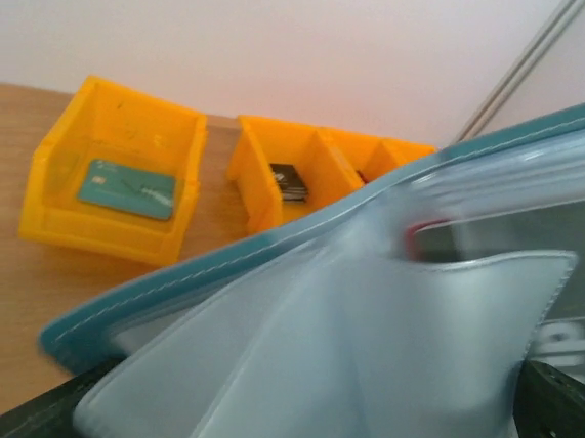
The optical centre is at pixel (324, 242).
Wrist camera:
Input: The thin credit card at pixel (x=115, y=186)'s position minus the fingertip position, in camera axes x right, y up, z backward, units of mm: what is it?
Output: (-217, 92, -317)
